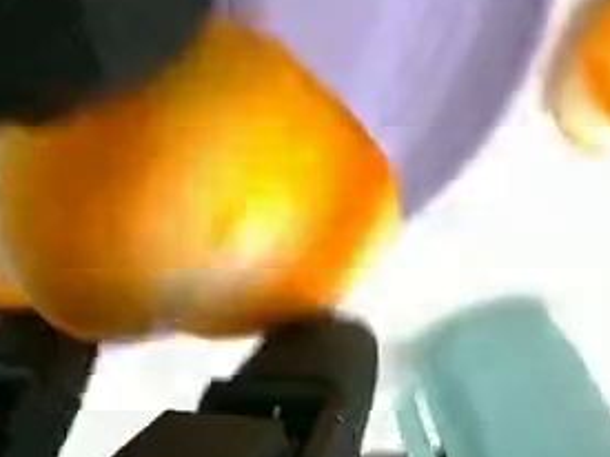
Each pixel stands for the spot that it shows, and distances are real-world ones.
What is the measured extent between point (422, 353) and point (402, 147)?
6.65 inches

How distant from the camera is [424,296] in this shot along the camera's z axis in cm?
37.8

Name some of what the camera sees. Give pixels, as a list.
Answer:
- bread [167, 189]

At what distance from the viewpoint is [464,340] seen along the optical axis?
40.4cm

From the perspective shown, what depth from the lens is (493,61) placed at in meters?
0.242

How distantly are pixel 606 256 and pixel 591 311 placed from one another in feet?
0.182

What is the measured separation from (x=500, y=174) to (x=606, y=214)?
76 mm

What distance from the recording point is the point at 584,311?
44.8 centimetres

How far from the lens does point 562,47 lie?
275mm

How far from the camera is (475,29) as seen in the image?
23.9 cm

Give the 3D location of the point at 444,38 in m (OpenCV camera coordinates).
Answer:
(0.036, -0.049, 0.243)

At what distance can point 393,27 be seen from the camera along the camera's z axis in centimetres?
23.9

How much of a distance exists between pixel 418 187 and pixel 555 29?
0.059 metres

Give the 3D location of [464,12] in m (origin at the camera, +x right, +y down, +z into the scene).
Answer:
(0.040, -0.054, 0.236)

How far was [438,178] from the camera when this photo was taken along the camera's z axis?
0.881ft
